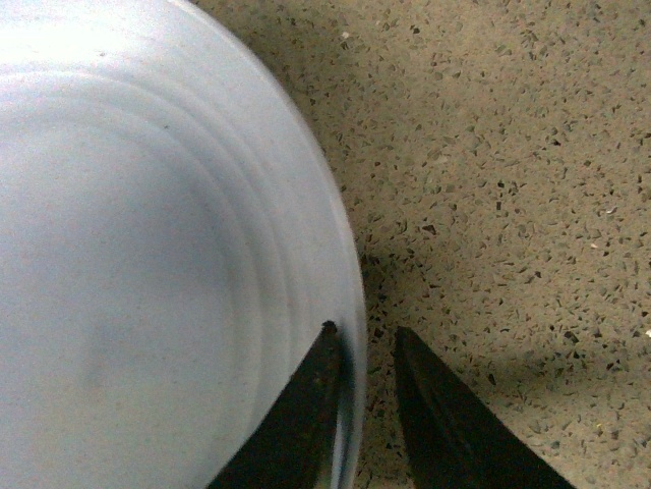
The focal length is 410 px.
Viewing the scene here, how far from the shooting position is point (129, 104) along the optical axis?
0.12 meters

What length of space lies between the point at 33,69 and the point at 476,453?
0.16 meters

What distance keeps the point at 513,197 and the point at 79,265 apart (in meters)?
0.13

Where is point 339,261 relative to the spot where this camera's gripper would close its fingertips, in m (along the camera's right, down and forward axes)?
(-0.005, -0.020, -0.009)

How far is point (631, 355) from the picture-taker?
11.0 centimetres

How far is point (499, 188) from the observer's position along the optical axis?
12.1cm

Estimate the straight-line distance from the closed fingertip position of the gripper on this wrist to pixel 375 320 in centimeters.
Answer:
1.7

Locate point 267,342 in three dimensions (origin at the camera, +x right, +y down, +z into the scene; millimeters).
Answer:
(-16, 25, 111)

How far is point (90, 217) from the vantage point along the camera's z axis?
0.399 feet

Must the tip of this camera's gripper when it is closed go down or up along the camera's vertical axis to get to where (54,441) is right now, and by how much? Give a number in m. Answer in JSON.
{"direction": "down", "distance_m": 0.031}

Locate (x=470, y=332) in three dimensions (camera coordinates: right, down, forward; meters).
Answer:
(0.041, 0.023, 0.114)

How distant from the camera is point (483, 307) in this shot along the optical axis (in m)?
0.12

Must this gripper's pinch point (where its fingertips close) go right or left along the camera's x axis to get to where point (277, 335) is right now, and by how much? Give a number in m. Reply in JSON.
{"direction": "left", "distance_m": 0.021}

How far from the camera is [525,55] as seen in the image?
0.13 metres

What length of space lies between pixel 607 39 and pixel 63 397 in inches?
7.75

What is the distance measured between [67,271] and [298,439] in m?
0.09

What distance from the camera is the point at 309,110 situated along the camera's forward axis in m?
0.13

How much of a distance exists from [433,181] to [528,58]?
52mm

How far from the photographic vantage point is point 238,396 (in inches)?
4.32

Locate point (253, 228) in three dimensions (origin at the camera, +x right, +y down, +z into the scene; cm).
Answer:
(-2.0, -0.6, 11.5)

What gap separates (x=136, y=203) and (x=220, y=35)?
2.16 inches

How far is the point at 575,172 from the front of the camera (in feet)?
0.39
